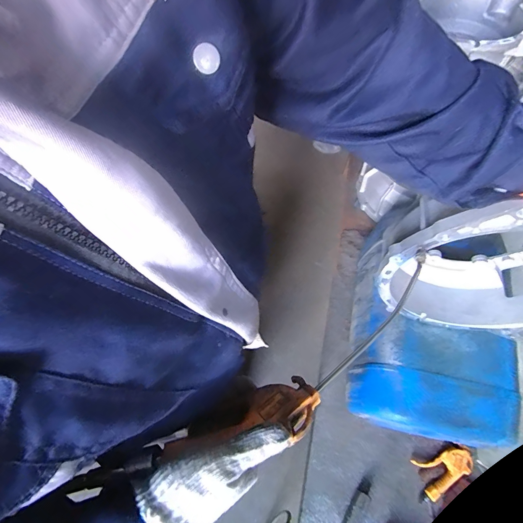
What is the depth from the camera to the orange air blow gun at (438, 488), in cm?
73.6
